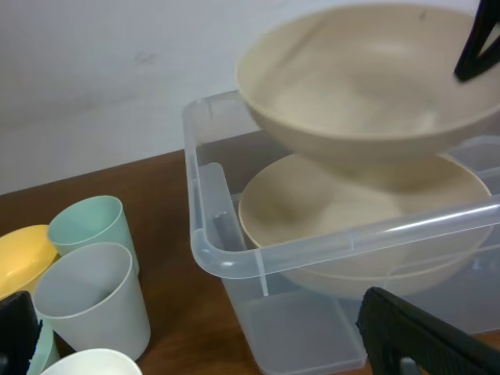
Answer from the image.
hand move to the container at column 297, row 321:
Right: 5.8 centimeters, then down: 9.0 centimeters, then forward: 7.7 centimeters
the green cup at column 91, row 223 lateral offset from the fingertips:
Left: 11.9 centimeters
the green cup at column 91, row 223 along-axis distance ahead of gripper:
23.7 centimeters
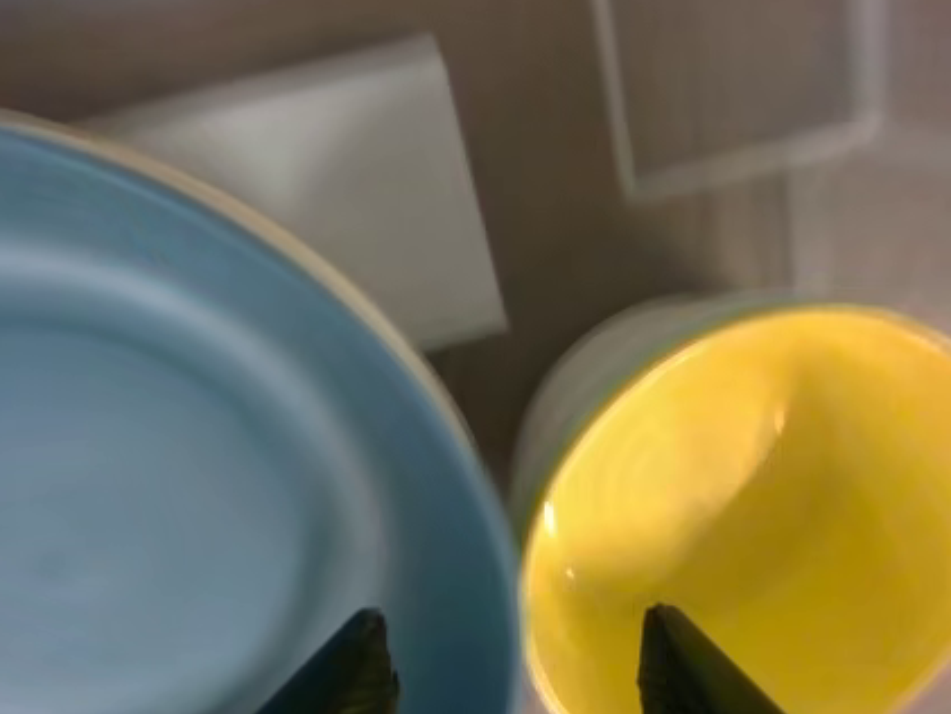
the blue bowl at column 138, row 464 lateral offset from the fingertips:
Left: 9.2 centimeters
the blue bowl at column 138, row 464 along-axis distance ahead of gripper:
7.9 centimeters
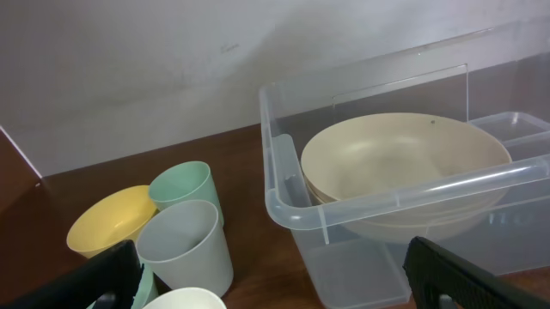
the container at column 470, row 78 lateral offset from the fingertips:
Right: 27.5 centimeters
the container at column 470, row 78 along-axis distance ahead of gripper:
32.8 centimeters
